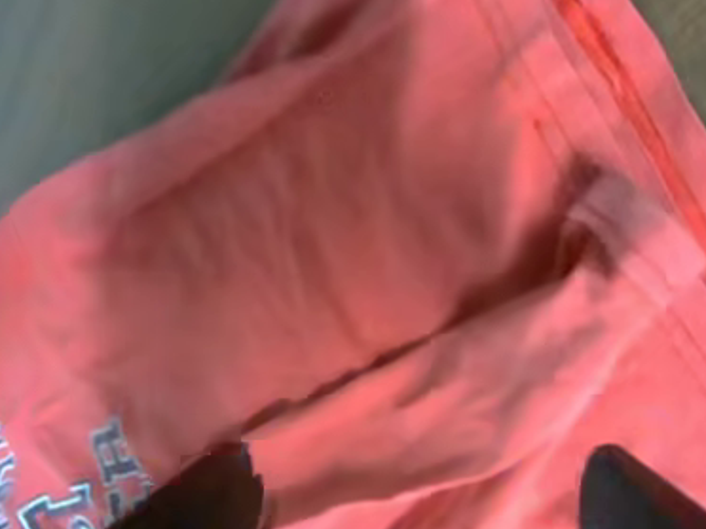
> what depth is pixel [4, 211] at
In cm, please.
42.9
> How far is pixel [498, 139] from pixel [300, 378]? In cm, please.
14.2
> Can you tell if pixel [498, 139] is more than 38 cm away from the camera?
No
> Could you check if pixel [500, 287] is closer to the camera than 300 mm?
Yes
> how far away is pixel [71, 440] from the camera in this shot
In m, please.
0.423
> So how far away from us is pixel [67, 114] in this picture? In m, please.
0.366
